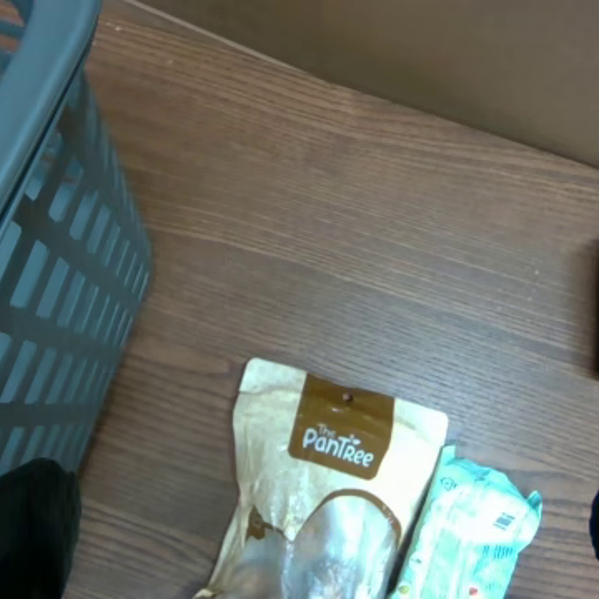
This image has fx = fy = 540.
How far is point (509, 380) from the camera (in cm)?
41.7
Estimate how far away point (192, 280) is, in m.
0.419
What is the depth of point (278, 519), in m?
0.348
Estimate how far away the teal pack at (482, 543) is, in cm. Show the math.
Physical size ≈ 7.4 cm
Edge pixels: (419, 520), (517, 556)
Size in the image = √((517 - 419)² + (556 - 520)²) = 104 px
Depth = focal length × physical size / size in the image = 540 × 7.4 / 104 = 38.4 cm
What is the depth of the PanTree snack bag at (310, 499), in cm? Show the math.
Physical size ≈ 12.2 cm
Edge pixels: (238, 480), (408, 525)
Size in the image = √((408 - 238)² + (525 - 480)²) = 176 px
Depth = focal length × physical size / size in the image = 540 × 12.2 / 176 = 37.4 cm
